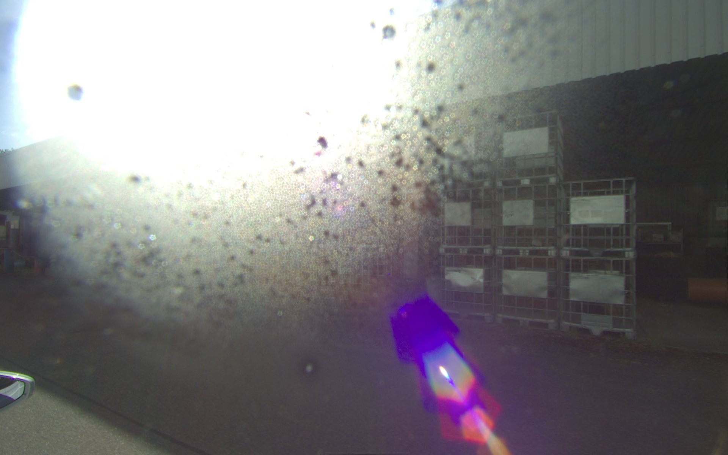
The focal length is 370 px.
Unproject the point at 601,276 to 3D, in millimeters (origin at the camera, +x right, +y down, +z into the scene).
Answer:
(4206, 711, 6596)

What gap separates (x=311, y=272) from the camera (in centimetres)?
863

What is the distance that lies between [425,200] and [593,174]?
12.5 meters

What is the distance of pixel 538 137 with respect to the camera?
613cm

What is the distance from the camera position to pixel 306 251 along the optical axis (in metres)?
8.64

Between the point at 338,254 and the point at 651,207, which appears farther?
the point at 651,207

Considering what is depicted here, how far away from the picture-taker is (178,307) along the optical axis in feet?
26.9

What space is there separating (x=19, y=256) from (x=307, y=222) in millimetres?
19453

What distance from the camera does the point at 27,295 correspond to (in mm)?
9837

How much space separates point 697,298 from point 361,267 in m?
7.62

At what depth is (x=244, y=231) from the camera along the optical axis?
1069 cm

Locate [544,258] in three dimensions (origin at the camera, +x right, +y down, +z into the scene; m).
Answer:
(3.64, 0.46, 7.53)

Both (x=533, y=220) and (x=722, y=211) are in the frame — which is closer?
(x=533, y=220)

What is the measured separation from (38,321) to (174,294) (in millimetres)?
3460

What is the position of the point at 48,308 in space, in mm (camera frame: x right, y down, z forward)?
(-6828, 1527, 8044)

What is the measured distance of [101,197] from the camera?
3062 centimetres

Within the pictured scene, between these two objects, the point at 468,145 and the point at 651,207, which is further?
the point at 651,207

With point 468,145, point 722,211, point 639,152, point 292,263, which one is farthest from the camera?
point 639,152

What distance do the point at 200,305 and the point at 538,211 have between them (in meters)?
7.36

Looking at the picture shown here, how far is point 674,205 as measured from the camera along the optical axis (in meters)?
16.4

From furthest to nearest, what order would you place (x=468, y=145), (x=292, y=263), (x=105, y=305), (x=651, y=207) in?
1. (x=651, y=207)
2. (x=292, y=263)
3. (x=105, y=305)
4. (x=468, y=145)

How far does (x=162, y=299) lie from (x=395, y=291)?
633 centimetres

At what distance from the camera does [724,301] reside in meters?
7.98
